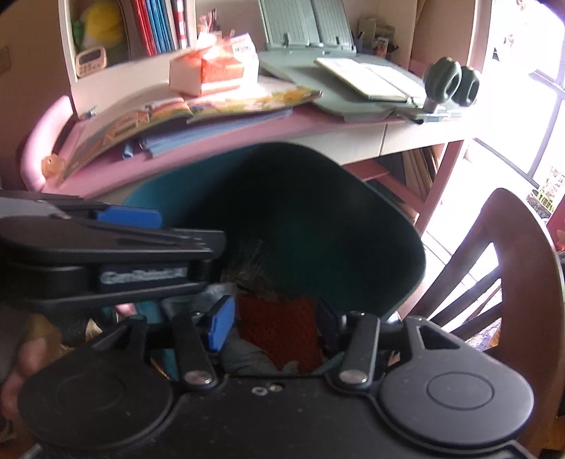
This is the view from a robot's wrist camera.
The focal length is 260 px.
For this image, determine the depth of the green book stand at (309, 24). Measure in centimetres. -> 57.0 cm
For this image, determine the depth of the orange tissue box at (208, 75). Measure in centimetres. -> 32.0 cm
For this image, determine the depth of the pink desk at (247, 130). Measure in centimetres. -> 31.6 cm
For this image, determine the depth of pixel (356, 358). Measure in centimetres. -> 6.4 cm
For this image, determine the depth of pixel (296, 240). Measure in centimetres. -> 34.8 cm
